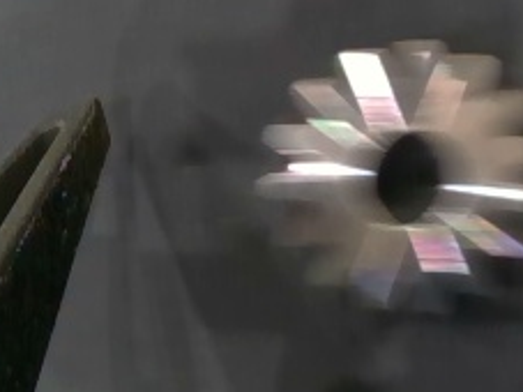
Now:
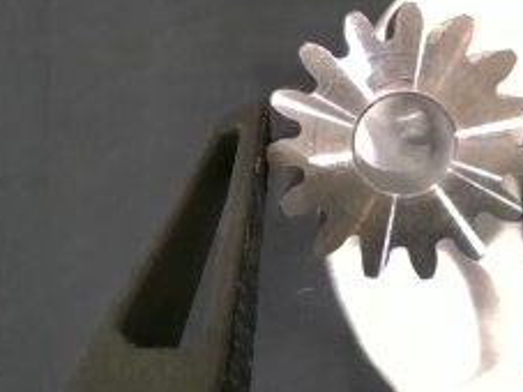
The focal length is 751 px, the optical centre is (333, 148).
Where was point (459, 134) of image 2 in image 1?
moved
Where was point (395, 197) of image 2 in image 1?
moved
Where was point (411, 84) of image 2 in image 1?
moved
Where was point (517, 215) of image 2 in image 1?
on the gripper
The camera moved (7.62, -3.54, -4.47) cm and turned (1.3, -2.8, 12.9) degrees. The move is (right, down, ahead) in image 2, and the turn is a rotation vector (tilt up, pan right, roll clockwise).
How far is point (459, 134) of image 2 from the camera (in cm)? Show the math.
In image 1: it moved, so can't triangulate
Depth: about 11.3 cm
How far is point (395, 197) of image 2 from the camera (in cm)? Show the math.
In image 1: it moved, so can't triangulate
Depth: about 11.4 cm
